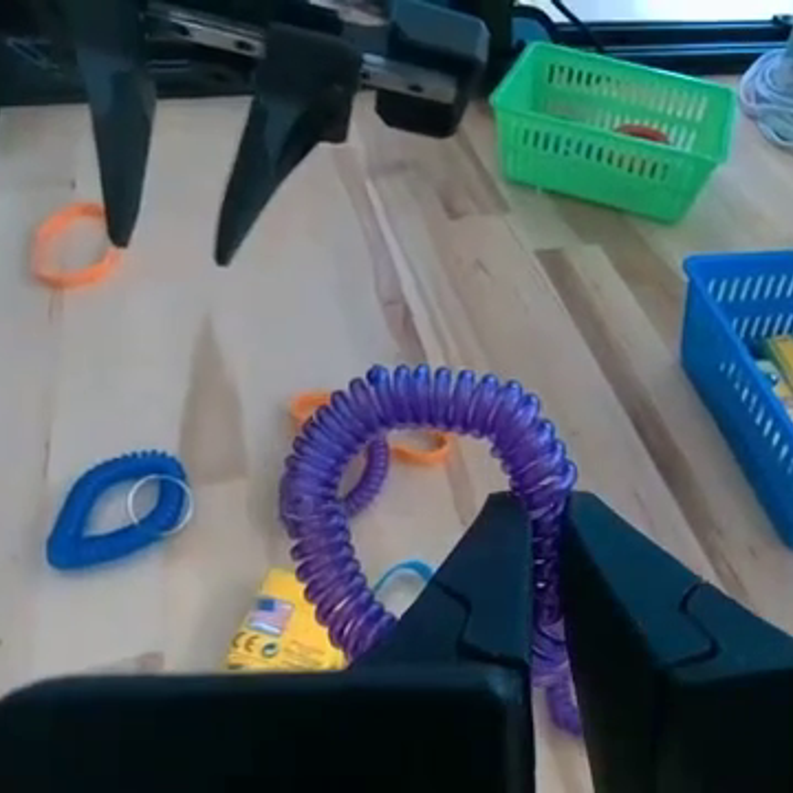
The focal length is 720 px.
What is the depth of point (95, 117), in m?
0.217
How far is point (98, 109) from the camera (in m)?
0.217
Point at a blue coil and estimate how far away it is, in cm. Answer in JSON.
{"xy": [78, 549], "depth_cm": 27.1}
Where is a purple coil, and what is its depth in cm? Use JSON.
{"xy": [443, 399], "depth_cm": 11.0}
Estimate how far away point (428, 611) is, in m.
0.068
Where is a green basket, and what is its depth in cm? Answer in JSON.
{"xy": [571, 95], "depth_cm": 53.6}
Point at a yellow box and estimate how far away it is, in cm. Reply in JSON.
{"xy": [283, 639], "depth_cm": 25.2}
